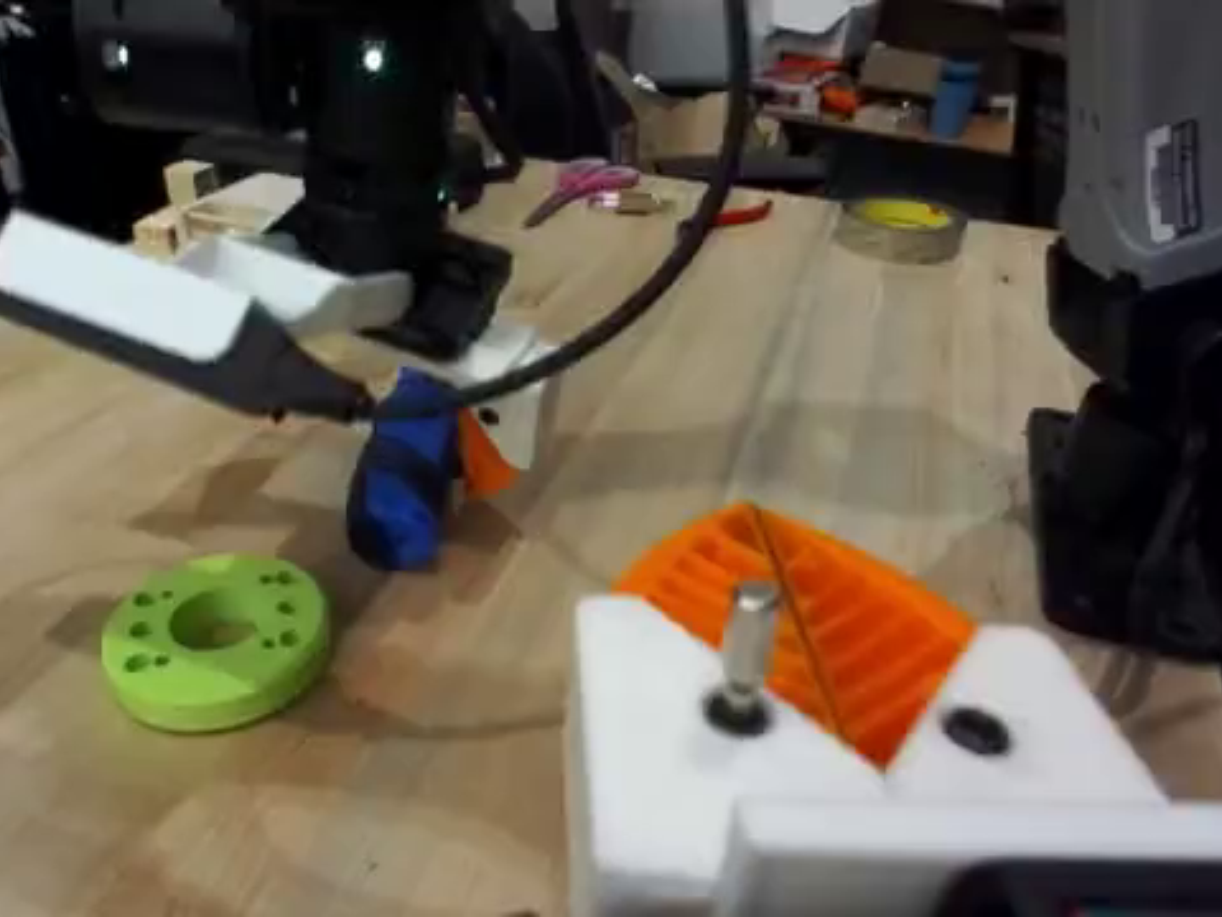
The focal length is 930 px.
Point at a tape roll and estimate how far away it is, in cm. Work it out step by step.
Pixel: (899, 230)
Opposite edges: (836, 231), (963, 231)
Size in the image = 963 - 836 = 127 px
Real size ≈ 10.4 cm
Depth = focal length · real size / size in the image = 930 · 10.4 / 127 = 76.2 cm
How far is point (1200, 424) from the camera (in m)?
0.388
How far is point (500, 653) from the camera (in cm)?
39.2
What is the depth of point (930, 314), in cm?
69.4
